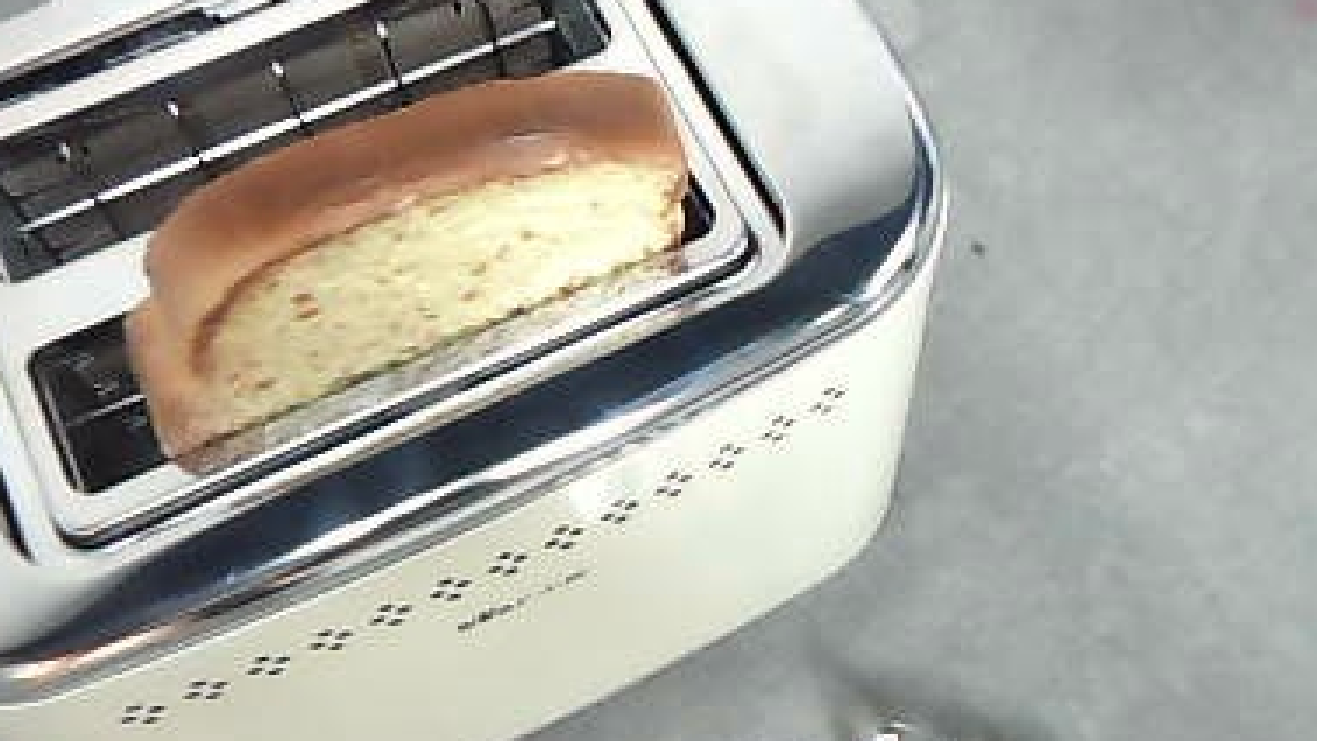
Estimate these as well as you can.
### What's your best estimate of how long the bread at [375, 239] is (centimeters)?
11.0 cm

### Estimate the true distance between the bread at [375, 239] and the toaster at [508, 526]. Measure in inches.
2.6 in

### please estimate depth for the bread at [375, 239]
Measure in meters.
0.282 m

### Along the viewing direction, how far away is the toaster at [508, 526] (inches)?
12.6 in

